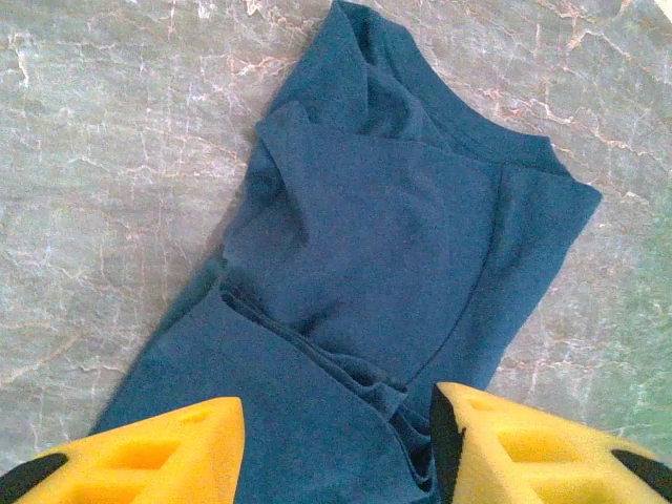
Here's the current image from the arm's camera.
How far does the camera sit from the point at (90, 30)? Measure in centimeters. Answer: 18.7 centimeters
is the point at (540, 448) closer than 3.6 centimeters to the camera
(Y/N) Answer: N
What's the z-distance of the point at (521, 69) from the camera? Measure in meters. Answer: 0.292 meters
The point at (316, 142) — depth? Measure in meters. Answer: 0.230 meters
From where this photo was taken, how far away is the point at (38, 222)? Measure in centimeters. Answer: 18.5 centimeters
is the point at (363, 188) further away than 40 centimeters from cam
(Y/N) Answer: N
